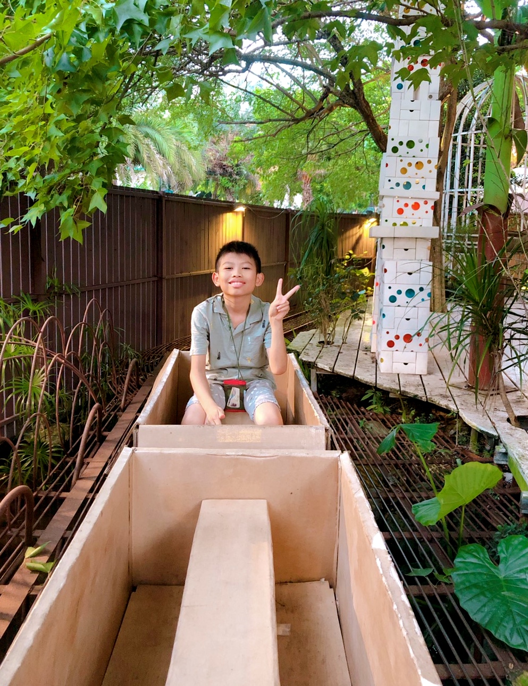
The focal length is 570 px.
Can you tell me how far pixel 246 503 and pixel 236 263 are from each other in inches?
46.0

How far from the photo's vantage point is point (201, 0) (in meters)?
1.62

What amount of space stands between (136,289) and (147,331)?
0.52 meters

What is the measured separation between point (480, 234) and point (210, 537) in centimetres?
276

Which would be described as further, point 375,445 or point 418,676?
point 375,445

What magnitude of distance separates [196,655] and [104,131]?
6.50ft

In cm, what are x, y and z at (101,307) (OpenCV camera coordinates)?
(-133, -29, 463)

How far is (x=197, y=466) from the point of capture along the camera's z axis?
5.00 ft

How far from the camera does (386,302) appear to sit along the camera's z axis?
4387 millimetres

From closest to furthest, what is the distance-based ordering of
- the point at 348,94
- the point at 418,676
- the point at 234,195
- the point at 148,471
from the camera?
1. the point at 418,676
2. the point at 148,471
3. the point at 348,94
4. the point at 234,195

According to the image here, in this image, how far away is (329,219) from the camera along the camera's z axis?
6371mm

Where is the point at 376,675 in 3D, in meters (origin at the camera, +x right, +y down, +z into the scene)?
(0.22, 0.64, 1.08)

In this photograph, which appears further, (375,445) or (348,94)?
(348,94)

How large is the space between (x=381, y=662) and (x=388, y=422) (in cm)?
284

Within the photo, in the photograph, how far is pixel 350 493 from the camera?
1408mm

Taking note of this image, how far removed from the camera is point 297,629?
56.1 inches

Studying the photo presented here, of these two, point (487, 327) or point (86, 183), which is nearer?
point (86, 183)

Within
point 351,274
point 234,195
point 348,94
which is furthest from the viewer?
point 234,195

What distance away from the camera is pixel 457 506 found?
190 cm

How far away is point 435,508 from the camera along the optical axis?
1913 mm

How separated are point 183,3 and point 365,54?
3.09 ft

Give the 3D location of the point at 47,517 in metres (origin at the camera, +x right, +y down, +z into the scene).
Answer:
(-0.89, 0.72, 2.32)

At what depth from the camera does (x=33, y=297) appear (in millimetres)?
3605
